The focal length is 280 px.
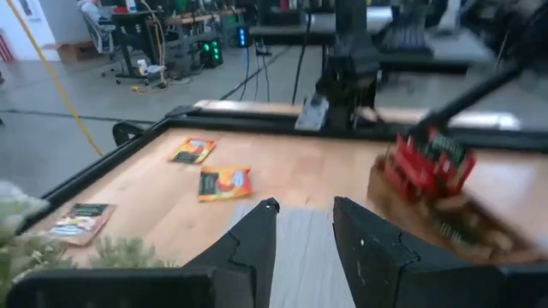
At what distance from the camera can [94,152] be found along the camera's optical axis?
2399mm

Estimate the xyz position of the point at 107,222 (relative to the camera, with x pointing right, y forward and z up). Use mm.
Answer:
(-219, 356, -85)

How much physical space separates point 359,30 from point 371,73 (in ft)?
0.25

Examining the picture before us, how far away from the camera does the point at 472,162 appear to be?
11.14 inches

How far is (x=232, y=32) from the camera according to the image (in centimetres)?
555.3

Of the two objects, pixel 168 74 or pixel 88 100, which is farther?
pixel 168 74

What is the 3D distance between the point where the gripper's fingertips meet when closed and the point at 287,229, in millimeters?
235

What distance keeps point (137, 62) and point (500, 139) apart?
480.5 cm

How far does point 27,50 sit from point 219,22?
3.63m

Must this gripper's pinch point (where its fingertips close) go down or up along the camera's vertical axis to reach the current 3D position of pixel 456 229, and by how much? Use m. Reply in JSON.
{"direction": "down", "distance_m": 0.050}

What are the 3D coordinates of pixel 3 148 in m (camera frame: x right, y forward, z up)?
(-2.518, 2.535, 0.076)

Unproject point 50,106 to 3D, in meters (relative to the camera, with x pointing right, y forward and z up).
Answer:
(-2.862, 3.477, 0.637)

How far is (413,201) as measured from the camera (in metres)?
0.29

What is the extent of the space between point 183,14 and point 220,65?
0.99 m

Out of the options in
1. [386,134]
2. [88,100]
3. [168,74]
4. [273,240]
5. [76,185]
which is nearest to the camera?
[273,240]

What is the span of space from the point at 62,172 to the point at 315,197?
8.060ft

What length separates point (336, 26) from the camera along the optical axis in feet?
1.58

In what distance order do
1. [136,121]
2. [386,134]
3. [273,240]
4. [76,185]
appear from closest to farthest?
[273,240] → [76,185] → [386,134] → [136,121]

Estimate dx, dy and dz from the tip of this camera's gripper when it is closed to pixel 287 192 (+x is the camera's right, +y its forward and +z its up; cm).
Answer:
(0.5, 28.7, -3.3)

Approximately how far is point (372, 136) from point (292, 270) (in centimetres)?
31.7

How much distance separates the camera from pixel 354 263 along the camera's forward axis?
81mm

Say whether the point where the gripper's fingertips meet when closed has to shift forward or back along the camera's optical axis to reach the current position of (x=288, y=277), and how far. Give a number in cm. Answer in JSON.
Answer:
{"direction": "forward", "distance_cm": 16.7}

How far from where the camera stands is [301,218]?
13.74 inches

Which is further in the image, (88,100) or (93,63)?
(93,63)

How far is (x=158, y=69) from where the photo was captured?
4171mm

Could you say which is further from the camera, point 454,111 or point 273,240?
point 454,111

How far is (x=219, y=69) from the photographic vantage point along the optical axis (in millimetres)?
4767
